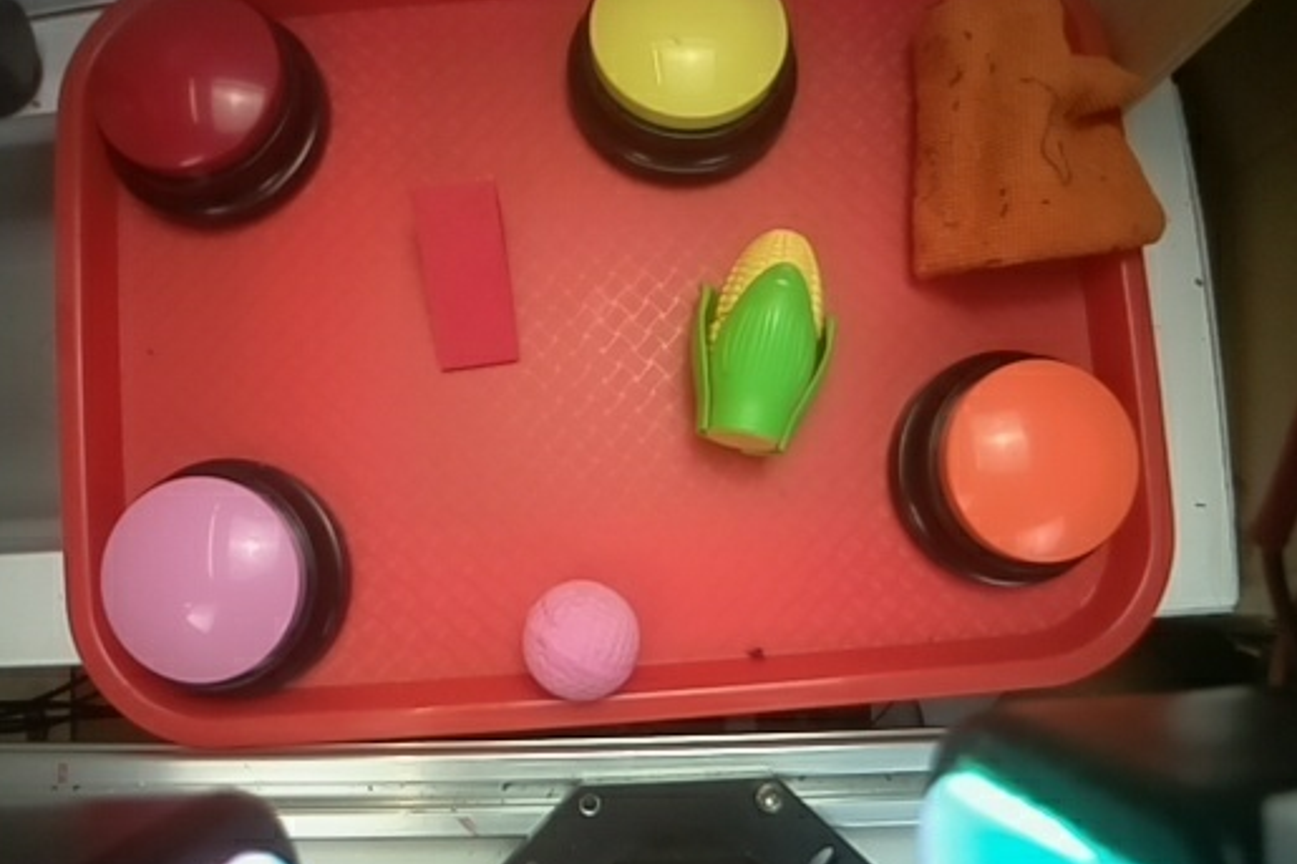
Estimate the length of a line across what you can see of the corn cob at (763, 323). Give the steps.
Actual span ≈ 7.6 cm
Opposite edges: (763, 235), (763, 454)
Apparent span = 454 - 235 = 219 px
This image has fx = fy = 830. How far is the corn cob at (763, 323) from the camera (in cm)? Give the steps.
Depth = focal length * actual span / apparent span = 830 * 7.6 / 219 = 28.8 cm
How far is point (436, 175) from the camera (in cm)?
31.0
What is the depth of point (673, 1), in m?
0.281
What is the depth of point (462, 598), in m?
0.303
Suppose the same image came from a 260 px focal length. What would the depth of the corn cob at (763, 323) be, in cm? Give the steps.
Depth = focal length * actual span / apparent span = 260 * 7.6 / 219 = 9.0 cm
